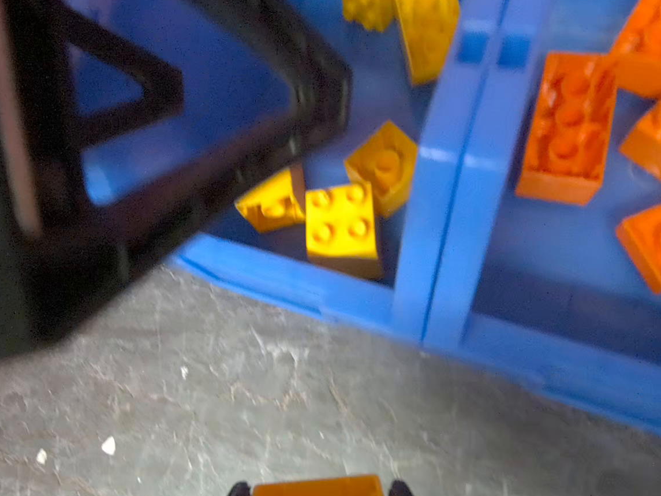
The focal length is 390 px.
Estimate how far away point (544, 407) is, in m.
0.174
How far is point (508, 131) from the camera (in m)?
0.094
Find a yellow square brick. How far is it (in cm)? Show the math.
Pixel: (340, 232)
Endpoints: (306, 238), (375, 229)
Apparent size = √((375 - 306)² + (238 - 229)²) = 70 px
True size ≈ 3.1 cm
Distance = focal length · true size / apparent size = 390 · 3.1 / 70 = 17.3 cm
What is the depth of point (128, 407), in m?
0.230
